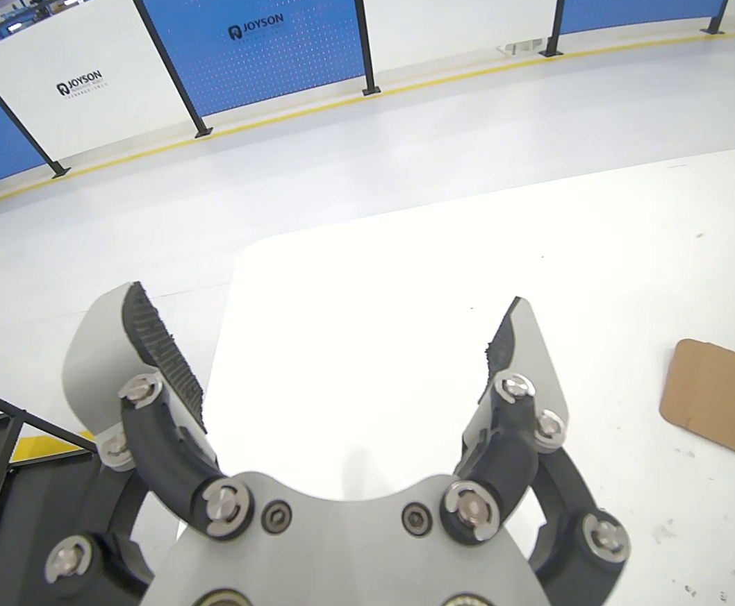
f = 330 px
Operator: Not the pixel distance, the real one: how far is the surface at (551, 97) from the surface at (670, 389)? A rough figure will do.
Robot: 247 cm
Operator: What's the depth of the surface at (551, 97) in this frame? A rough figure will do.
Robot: 209 cm
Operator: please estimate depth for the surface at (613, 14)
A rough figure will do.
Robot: 233 cm
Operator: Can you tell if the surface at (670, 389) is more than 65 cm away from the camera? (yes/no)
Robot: no
